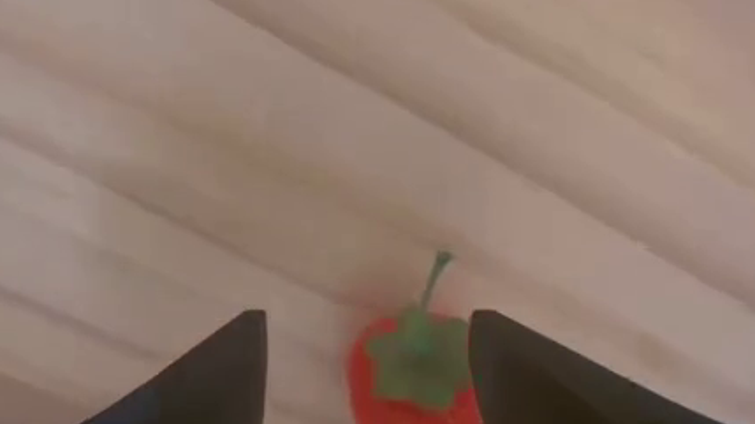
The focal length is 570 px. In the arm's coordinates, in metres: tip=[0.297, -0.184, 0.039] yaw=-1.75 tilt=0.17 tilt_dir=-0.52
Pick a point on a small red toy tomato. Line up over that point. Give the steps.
Small red toy tomato: at (416, 410)
Going straight down, the gripper lands at: (349, 258)
Offset right in the picture ≈ 0.013 m
Offset up in the picture ≈ -0.030 m
Picture right, in the arm's axes = (cos(yaw), sin(yaw)) = (cos(-1.75), sin(-1.75)) = (-0.178, -0.984)
Picture up, in the arm's axes = (-sin(yaw), cos(yaw)) = (0.984, -0.178)
Move = offset right × picture right + offset up × picture up = 0.013 × (-0.178, -0.984) + (-0.030) × (0.984, -0.178) = (-0.032, -0.007) m
Target = tip + move = (0.297, -0.184) + (-0.032, -0.007) = (0.265, -0.191) m
Distance to move = √((-0.032)² + (-0.007)²) = 0.033 m
Already lined up (within 0.02 m)? 0.033 ≥ 0.02, so no
